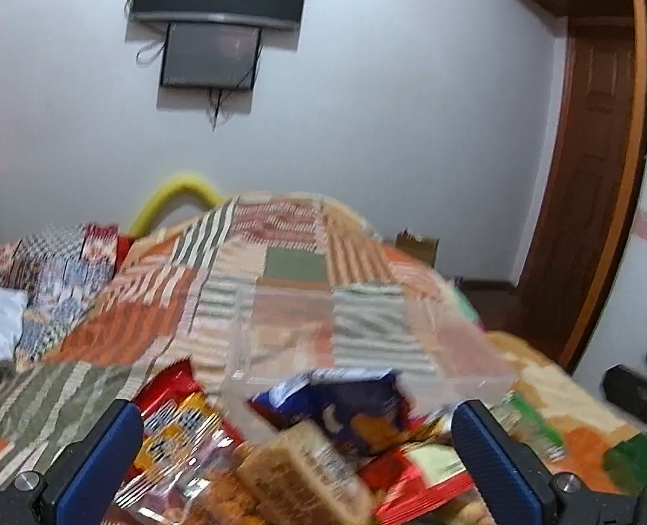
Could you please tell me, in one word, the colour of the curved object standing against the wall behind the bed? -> Yellow
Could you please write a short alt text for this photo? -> Assorted snack packets lie in front of a gripper in a bedroom, with a patterned cover behind them.
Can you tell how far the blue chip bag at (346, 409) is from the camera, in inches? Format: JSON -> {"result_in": 8.4}
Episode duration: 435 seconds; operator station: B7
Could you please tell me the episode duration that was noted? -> 435 seconds
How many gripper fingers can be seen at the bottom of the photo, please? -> Two fingers
